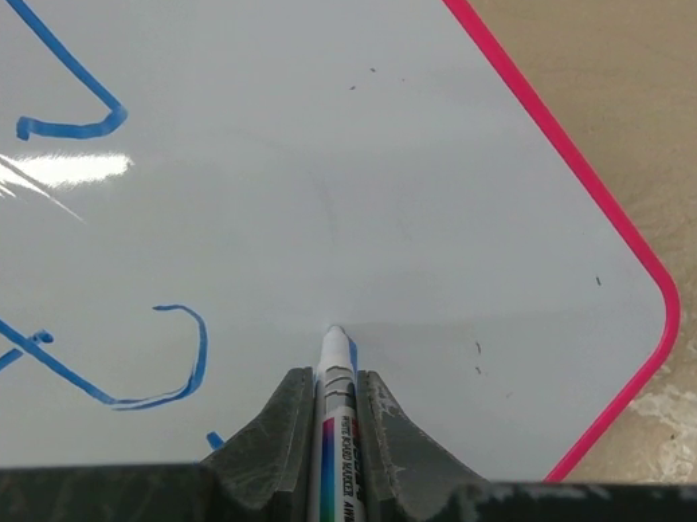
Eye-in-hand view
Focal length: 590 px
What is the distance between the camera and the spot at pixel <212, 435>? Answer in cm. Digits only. 17.3
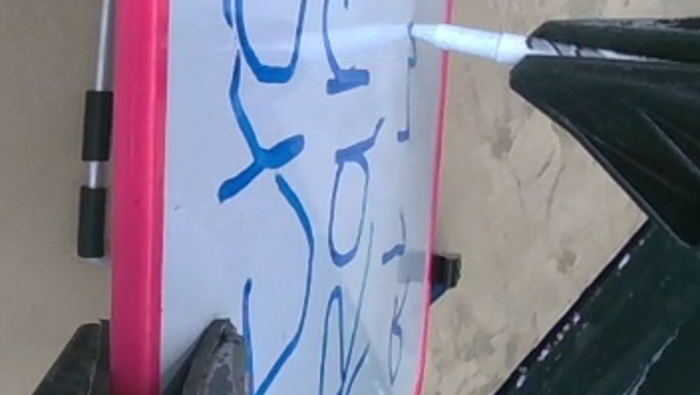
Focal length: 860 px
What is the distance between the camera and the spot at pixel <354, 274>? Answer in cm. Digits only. 24.0
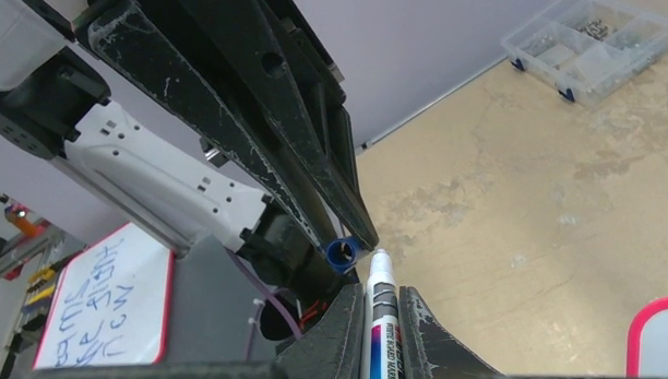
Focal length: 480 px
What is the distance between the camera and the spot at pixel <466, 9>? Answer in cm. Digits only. 73.3
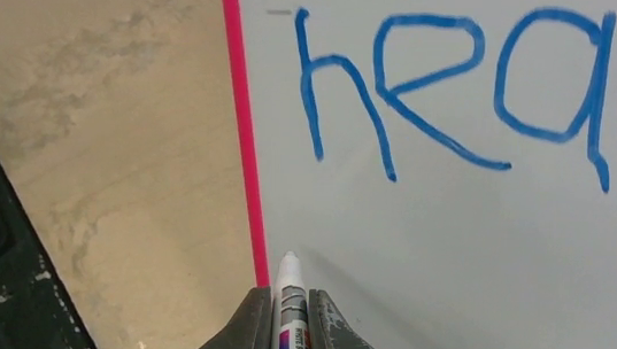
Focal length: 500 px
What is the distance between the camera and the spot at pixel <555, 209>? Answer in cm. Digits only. 17.4
